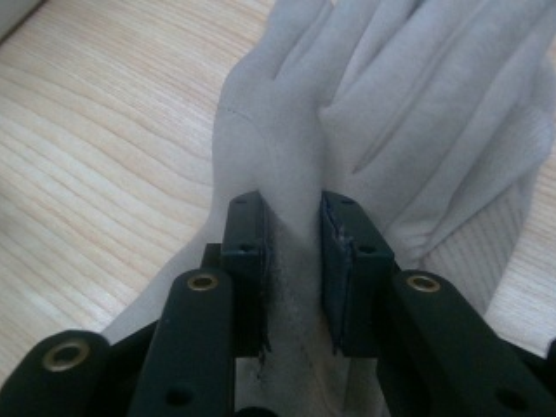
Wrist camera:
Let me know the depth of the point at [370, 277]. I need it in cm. 7.5 cm
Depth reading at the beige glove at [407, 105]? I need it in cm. 13.1 cm
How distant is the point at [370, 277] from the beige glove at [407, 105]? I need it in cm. 7.9 cm
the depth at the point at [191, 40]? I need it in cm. 17.1 cm
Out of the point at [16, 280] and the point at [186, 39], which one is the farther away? the point at [186, 39]
